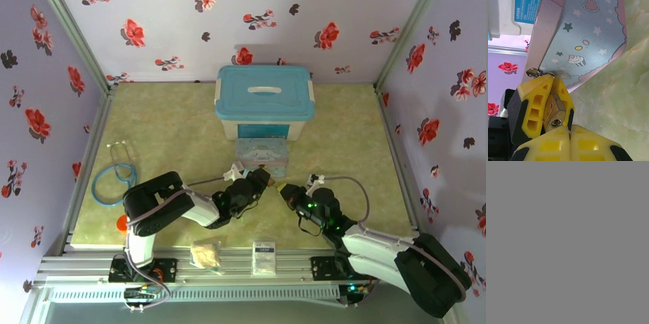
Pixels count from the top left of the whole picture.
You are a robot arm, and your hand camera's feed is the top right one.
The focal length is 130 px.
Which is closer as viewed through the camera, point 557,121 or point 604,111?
point 557,121

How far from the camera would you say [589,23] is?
99 mm

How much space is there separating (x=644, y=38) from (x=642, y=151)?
4.38 inches

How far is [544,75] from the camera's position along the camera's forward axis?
14.2 centimetres

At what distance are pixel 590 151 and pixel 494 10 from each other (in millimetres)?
273

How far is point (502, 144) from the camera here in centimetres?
12.8

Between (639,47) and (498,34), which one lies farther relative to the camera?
(498,34)

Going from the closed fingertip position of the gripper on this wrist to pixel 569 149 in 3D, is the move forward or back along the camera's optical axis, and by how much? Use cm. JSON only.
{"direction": "back", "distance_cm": 3.2}

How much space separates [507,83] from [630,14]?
31.47 inches

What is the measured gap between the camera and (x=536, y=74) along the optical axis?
0.508 ft

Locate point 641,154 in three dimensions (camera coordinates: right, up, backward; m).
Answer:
(0.072, -0.074, -0.129)

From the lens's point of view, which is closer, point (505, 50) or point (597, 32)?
point (597, 32)

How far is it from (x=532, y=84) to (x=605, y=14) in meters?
0.09

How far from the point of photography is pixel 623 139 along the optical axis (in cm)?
14.9

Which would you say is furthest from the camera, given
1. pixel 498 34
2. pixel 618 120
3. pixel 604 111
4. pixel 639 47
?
pixel 498 34

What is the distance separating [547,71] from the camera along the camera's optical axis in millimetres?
146

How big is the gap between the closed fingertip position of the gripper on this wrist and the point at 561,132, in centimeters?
1.5

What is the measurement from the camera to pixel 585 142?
72 millimetres

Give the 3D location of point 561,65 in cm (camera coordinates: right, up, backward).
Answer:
(-0.7, 1.5, -13.3)

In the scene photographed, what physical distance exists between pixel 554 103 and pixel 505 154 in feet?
0.24

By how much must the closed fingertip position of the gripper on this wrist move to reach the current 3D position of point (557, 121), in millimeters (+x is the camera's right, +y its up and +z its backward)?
(-10, -1, -26)

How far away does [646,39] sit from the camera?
0.13 metres

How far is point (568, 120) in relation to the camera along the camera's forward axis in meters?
0.14

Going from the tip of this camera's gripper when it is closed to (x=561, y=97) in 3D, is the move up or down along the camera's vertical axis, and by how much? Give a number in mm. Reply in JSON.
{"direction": "up", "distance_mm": 18}

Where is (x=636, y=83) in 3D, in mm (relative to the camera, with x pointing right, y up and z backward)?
(71, -4, -136)

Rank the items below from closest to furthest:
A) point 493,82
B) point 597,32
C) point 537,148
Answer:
point 537,148
point 597,32
point 493,82

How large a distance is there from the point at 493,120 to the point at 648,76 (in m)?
0.18
